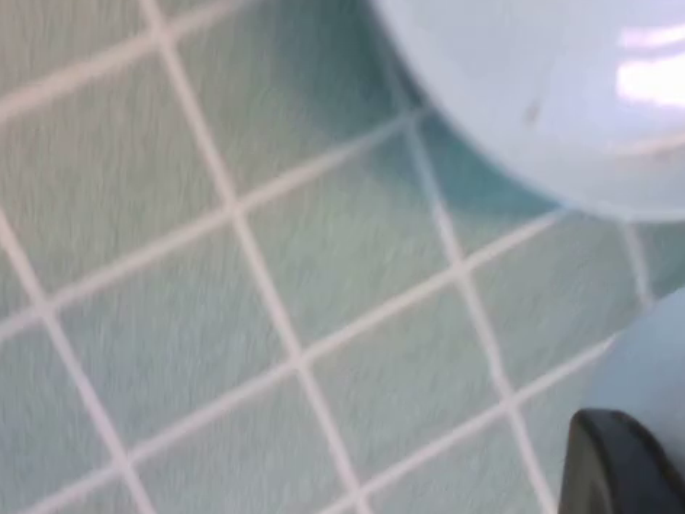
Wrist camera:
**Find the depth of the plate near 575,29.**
0.222 metres.

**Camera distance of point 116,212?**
0.193 metres.

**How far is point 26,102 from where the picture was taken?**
0.183 metres.

